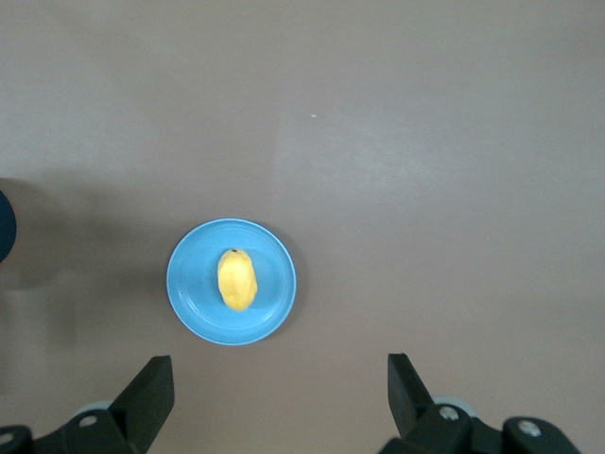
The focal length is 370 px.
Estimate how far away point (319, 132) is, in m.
0.557
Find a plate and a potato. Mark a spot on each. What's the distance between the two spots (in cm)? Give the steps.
Plate: pixel (273, 298), depth ≈ 57.6 cm
Potato: pixel (235, 278), depth ≈ 51.6 cm
Offset in the image plane ≈ 6.2 cm
Depth offset = 57.6 - 51.6 = 6.0 cm
Total distance = √(offset in the image plane² + depth offset²) = √(6.2² + 6.0²) = 8.6 cm
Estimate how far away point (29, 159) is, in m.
0.562
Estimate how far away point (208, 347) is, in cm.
59.2
